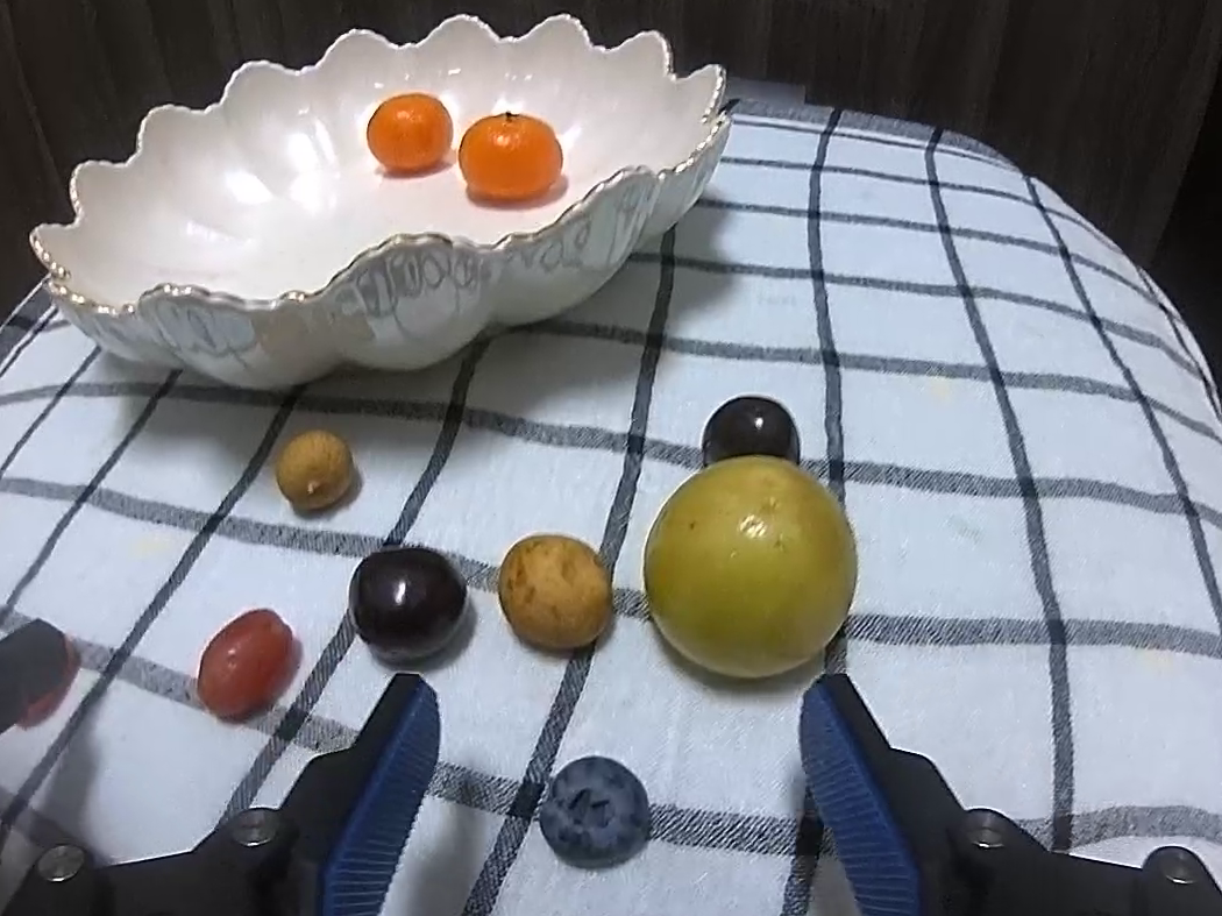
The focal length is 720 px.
Question: If the robot picked up the dark round fruit at (406, 593), which horizontal direction would it need to carry it to reach the larger smooth yellow-green round fruit at (748, 561)?
Answer: right

Question: Would the larger smooth yellow-green round fruit at (748, 561) be too wide to fit between fingers spread 1 inch apart? Answer yes or no.
Answer: yes

Question: The larger smooth yellow-green round fruit at (748, 561) stays where it is. Does the checked cloth at (1085, 618) need to be moved left or right to reach it?
Answer: left

